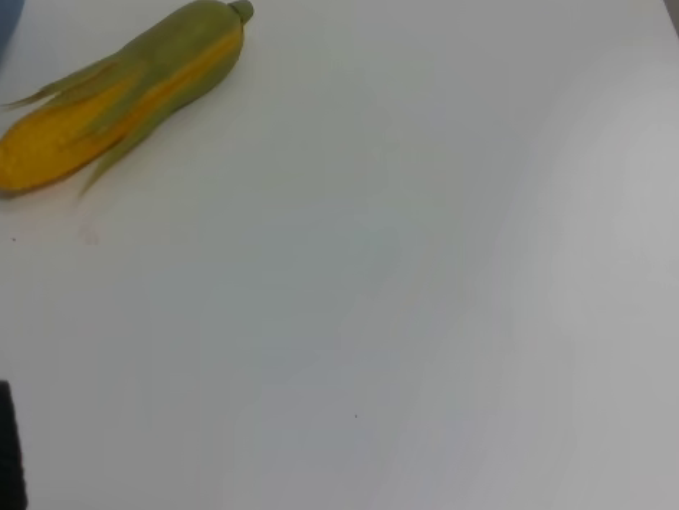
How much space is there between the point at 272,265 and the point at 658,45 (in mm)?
339

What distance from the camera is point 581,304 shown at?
0.474m

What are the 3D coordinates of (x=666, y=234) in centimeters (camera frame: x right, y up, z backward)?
(19.2, 1.2, -50.9)

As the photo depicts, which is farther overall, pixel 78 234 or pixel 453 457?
pixel 78 234

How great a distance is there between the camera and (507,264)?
0.488 meters

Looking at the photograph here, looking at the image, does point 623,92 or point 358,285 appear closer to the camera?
point 358,285

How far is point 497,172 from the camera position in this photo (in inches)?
20.92

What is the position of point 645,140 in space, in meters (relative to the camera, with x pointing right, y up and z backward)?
(0.197, 0.074, -0.557)

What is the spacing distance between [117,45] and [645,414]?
40.1 centimetres

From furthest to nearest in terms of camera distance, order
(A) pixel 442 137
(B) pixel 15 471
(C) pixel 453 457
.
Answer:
(A) pixel 442 137 > (C) pixel 453 457 > (B) pixel 15 471

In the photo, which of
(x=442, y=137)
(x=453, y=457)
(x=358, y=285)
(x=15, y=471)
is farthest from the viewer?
(x=442, y=137)

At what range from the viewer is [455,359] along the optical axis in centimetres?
44.8

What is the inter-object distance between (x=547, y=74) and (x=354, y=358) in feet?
0.875

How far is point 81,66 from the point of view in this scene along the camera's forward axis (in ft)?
1.861

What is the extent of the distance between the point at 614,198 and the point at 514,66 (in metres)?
0.127

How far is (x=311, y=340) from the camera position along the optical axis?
44.9 cm

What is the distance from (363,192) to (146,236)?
0.128m

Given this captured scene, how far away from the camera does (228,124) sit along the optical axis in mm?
543

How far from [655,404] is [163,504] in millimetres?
244

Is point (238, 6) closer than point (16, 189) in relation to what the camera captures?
No

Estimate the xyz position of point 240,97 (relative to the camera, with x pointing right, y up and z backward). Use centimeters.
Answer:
(-6.4, 10.2, -55.9)

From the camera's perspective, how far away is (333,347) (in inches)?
17.63

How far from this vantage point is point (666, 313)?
0.474 metres
